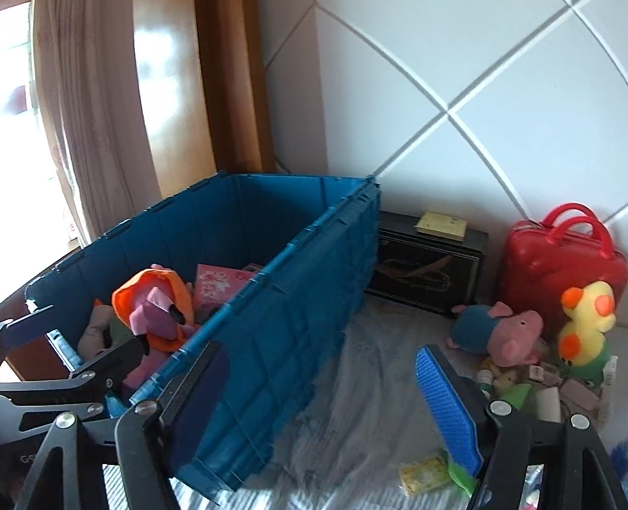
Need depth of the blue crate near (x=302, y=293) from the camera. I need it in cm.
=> ~32.7 cm
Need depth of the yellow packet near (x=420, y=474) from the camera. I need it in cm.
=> ~32.7 cm
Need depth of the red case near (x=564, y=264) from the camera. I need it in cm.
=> ~41.0 cm
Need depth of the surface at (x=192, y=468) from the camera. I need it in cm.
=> ~20.7 cm
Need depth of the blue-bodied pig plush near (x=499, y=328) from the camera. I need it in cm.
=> ~45.3 cm
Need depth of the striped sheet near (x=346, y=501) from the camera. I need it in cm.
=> ~31.7 cm
